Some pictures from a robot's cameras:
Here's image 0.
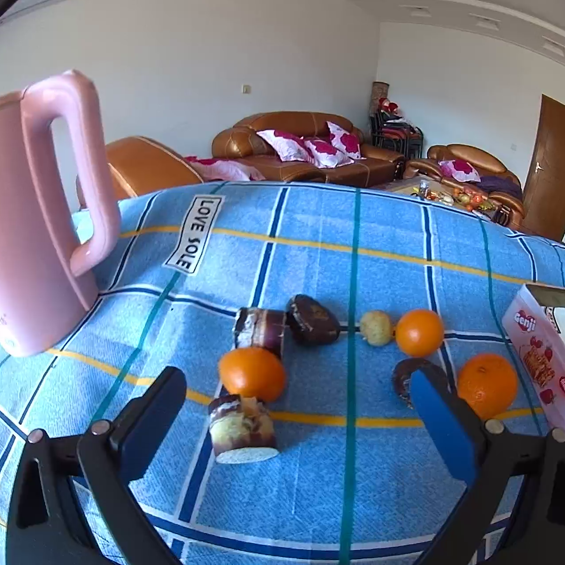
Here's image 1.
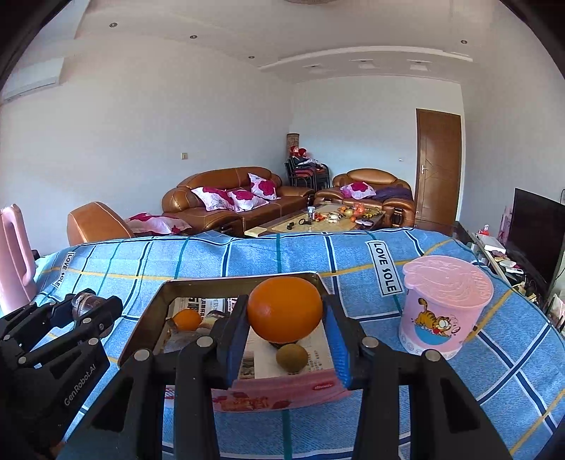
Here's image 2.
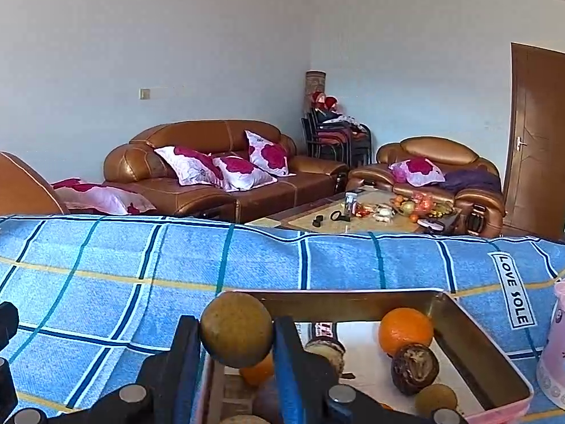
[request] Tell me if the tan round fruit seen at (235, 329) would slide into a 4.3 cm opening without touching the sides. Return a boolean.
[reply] True
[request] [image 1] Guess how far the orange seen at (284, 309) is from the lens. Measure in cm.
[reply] 10.2 cm.
